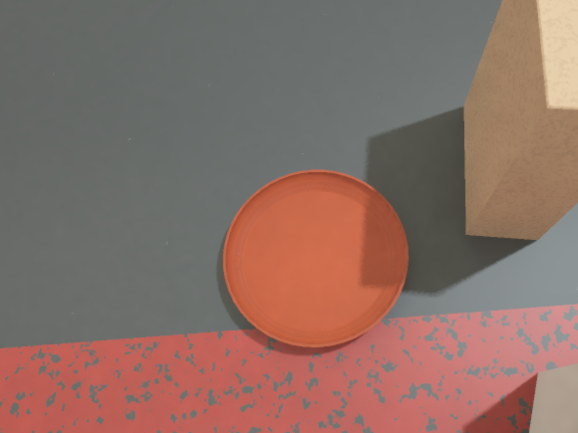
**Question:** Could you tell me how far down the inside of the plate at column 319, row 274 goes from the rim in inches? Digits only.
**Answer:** 0.5

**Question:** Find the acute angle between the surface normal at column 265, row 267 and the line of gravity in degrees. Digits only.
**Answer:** 0

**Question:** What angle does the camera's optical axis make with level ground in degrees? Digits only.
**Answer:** 67

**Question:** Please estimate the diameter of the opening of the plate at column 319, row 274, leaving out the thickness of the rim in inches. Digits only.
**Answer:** 5.3

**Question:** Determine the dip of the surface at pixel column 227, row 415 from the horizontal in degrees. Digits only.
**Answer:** 0

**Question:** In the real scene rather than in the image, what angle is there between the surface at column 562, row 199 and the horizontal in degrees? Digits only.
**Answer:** 90

